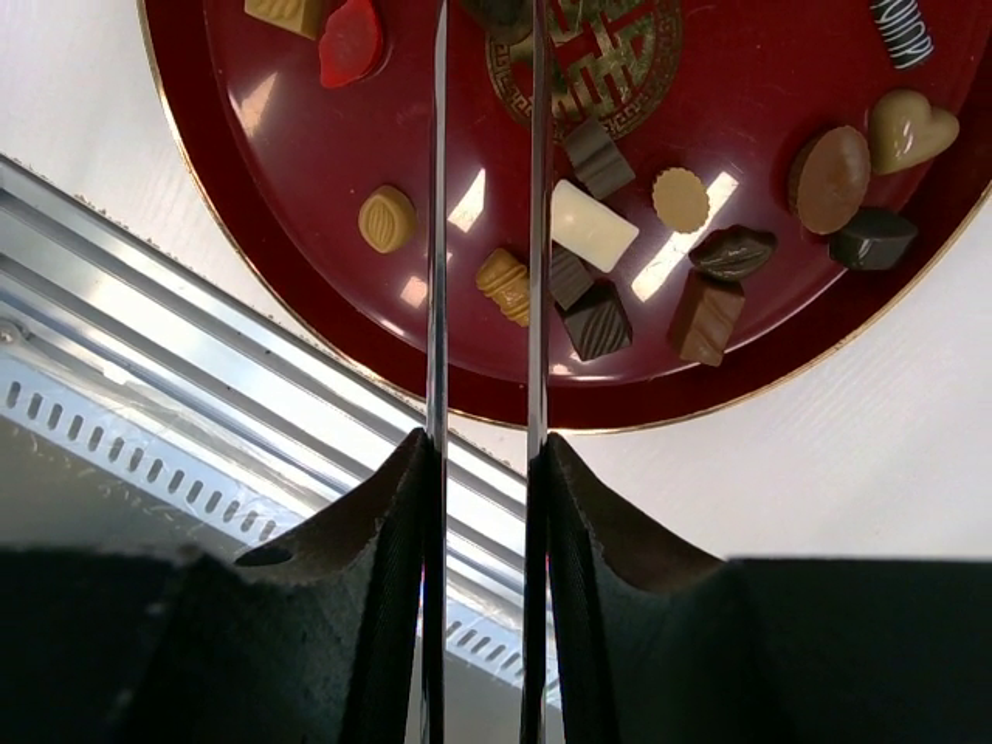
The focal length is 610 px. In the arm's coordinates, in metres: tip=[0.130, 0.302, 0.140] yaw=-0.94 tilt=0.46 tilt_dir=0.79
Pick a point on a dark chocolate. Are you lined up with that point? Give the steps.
Dark chocolate: at (597, 324)
Spot straight below the gripper: (513, 306)
Error right in the picture ~ 0.035 m
Error up in the picture ~ -0.007 m
Picture right, in the arm's axes = (cos(yaw), sin(yaw)) = (cos(-0.94), sin(-0.94)) = (0.590, -0.808)
Picture up, in the arm's axes = (-sin(yaw), cos(yaw)) = (0.808, 0.590)
Move = error right * picture right + error up * picture up = 0.035 * (0.590, -0.808) + (-0.007) * (0.808, 0.590) = (0.015, -0.032) m
Goal = tip + move = (0.130, 0.302) + (0.015, -0.032) = (0.145, 0.270) m
Distance to move = sqrt(0.015**2 + (-0.032)**2) = 0.035 m
Lined up (within 0.02 m)? 0.035 >= 0.02, so no
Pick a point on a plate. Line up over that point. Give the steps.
Plate: at (710, 89)
Spot straight below the gripper: (513, 306)
Error right in the picture ~ 0.070 m
Error up in the picture ~ 0.082 m
Picture right, in the arm's axes = (cos(yaw), sin(yaw)) = (cos(-0.94), sin(-0.94)) = (0.590, -0.808)
Picture up, in the arm's axes = (-sin(yaw), cos(yaw)) = (0.808, 0.590)
Move = error right * picture right + error up * picture up = 0.070 * (0.590, -0.808) + 0.082 * (0.808, 0.590) = (0.108, -0.008) m
Goal = tip + move = (0.130, 0.302) + (0.108, -0.008) = (0.238, 0.294) m
Distance to move = sqrt(0.108**2 + (-0.008)**2) = 0.108 m
Lined up to begin with (within 0.02 m)? 0.108 >= 0.02, so no
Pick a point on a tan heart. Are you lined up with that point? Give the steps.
Tan heart: at (910, 132)
Spot straight below the gripper: (513, 306)
Error right in the picture ~ 0.140 m
Error up in the picture ~ 0.069 m
Picture right, in the arm's axes = (cos(yaw), sin(yaw)) = (cos(-0.94), sin(-0.94)) = (0.590, -0.808)
Picture up, in the arm's axes = (-sin(yaw), cos(yaw)) = (0.808, 0.590)
Move = error right * picture right + error up * picture up = 0.140 * (0.590, -0.808) + 0.069 * (0.808, 0.590) = (0.138, -0.072) m
Goal = tip + move = (0.130, 0.302) + (0.138, -0.072) = (0.268, 0.230) m
Distance to move = sqrt(0.138**2 + (-0.072)**2) = 0.156 m
Lined up (within 0.02 m)? 0.156 >= 0.02, so no
